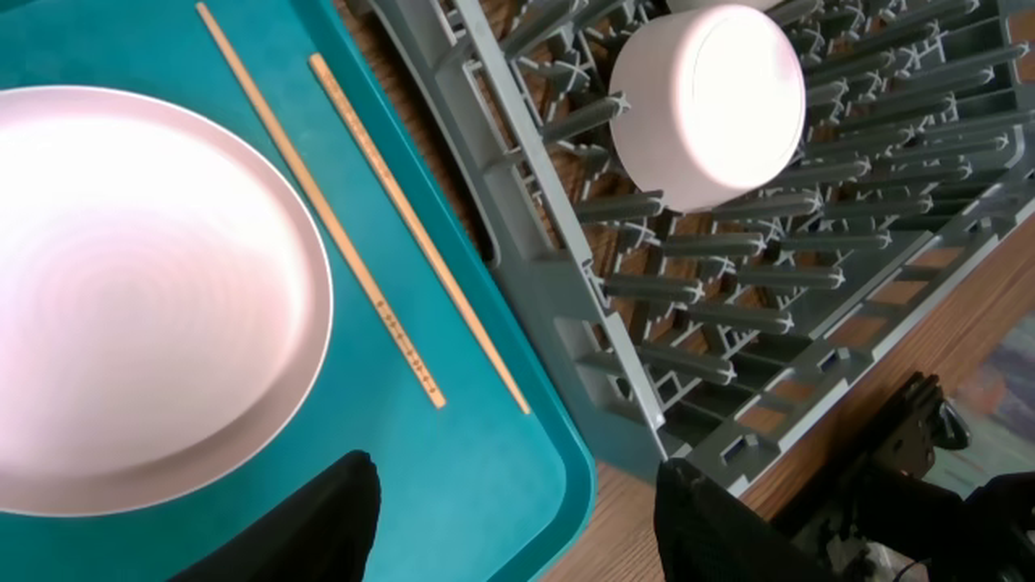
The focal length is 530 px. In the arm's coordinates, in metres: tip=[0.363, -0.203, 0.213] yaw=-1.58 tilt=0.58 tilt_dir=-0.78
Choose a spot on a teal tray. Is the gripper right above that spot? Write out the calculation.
Teal tray: pixel (482, 466)
Going straight down, the gripper lands at: (353, 334)
Offset right in the picture ≈ 0.077 m
Offset up in the picture ≈ -0.086 m
Picture right, in the arm's axes = (cos(yaw), sin(yaw)) = (cos(-1.58), sin(-1.58)) = (-0.009, -1.000)
Picture up, in the arm's axes = (-sin(yaw), cos(yaw)) = (1.000, -0.009)
Move = offset right · picture right + offset up · picture up = 0.077 · (-0.009, -1.000) + (-0.086) · (1.000, -0.009) = (-0.087, -0.076) m
New position = tip + move = (0.363, -0.203) + (-0.087, -0.076) = (0.276, -0.279) m
Distance to move = √((-0.087)² + (-0.076)²) = 0.116 m
Lined up (within 0.02 m)? 0.116 ≥ 0.02, so no
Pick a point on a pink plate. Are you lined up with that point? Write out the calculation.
Pink plate: pixel (167, 274)
Going straight down, the gripper lands at: (353, 334)
Offset right in the picture ≈ -0.087 m
Offset up in the picture ≈ 0.033 m
Picture right, in the arm's axes = (cos(yaw), sin(yaw)) = (cos(-1.58), sin(-1.58)) = (-0.009, -1.000)
Picture up, in the arm's axes = (-sin(yaw), cos(yaw)) = (1.000, -0.009)
Move = offset right · picture right + offset up · picture up = -0.087 · (-0.009, -1.000) + 0.033 · (1.000, -0.009) = (0.034, 0.087) m
New position = tip + move = (0.363, -0.203) + (0.034, 0.087) = (0.397, -0.116) m
Distance to move = √(0.034² + 0.087²) = 0.093 m
Lined up (within 0.02 m)? 0.093 ≥ 0.02, so no
